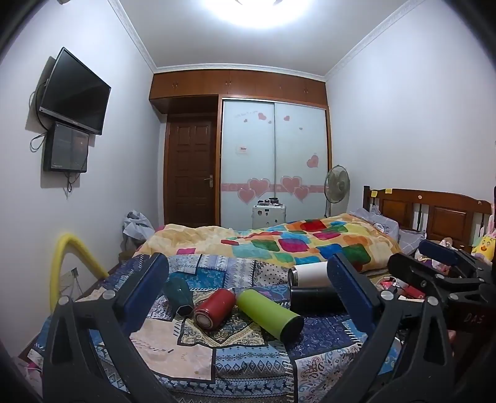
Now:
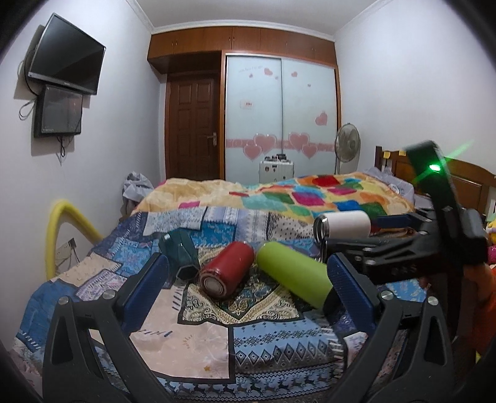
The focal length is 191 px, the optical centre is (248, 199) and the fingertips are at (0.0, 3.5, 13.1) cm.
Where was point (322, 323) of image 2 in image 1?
[280, 349]
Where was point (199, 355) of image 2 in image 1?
[192, 364]
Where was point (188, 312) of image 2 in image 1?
[184, 337]
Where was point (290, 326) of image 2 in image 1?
[256, 350]
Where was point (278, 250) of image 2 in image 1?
[253, 296]
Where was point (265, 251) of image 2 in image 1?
[244, 297]
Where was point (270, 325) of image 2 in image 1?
[242, 348]
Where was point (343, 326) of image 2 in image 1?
[296, 352]
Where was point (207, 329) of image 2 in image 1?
[198, 349]
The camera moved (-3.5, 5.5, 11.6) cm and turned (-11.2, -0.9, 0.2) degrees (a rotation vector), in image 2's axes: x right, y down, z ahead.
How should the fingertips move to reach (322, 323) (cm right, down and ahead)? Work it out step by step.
In image 1: (280, 349)
Lens distortion: too large to triangulate
Estimated depth ~ 20.9 cm
Right of the camera ~ 10.3 cm
Down from the camera ~ 17.2 cm
Offset = (right, down, depth) - fingertips = (10.3, 17.2, 20.9) - (0.0, 3.5, 13.1) = (10.3, 13.7, 7.8) cm
Would closing now pinch that exact spot? no
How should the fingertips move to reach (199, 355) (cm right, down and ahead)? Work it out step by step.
In image 1: (192, 364)
Lens distortion: too large to triangulate
Estimated depth ~ 16.2 cm
Right of the camera ~ -5.7 cm
Down from the camera ~ 18.1 cm
Offset = (right, down, depth) - fingertips = (-5.7, 18.1, 16.2) - (0.0, 3.5, 13.1) = (-5.7, 14.6, 3.1) cm
Would closing now pinch that exact spot? no
